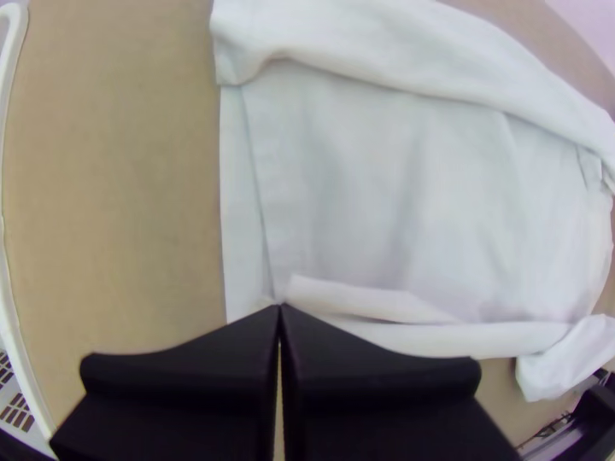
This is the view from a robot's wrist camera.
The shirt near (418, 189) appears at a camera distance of 20.7 cm.
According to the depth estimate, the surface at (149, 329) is 18.4 cm from the camera.
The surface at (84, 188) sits 16.3 cm from the camera.
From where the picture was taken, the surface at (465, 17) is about 18.5 cm away.
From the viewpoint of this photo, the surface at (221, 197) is 18.3 cm away.
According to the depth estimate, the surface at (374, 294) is 20.8 cm from the camera.
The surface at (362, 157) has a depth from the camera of 19.5 cm.
